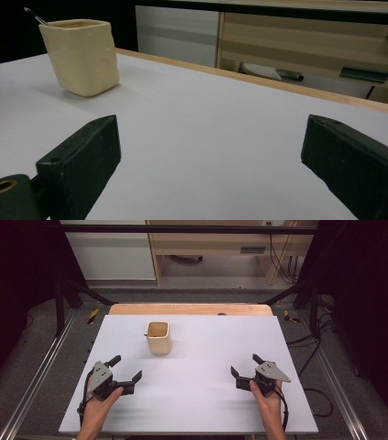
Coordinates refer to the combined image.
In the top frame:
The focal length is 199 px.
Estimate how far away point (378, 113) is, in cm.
30.5
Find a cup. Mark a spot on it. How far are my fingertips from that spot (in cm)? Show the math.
Where the fingertips would meet: at (209, 125), depth ≈ 11.2 cm
Cup: at (82, 55), depth ≈ 29.0 cm
Ahead = object depth - fingertip depth = 29.0 - 11.2 = 17.8 cm
Right of the fingertips ≈ -17.3 cm
Down from the fingertips ≈ -8.9 cm
Distance = √(ahead² + right² + down²) = √(17.8² + (-17.3)² + (-8.9)²) = 26.4 cm
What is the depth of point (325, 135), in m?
0.082
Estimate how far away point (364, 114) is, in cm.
30.3
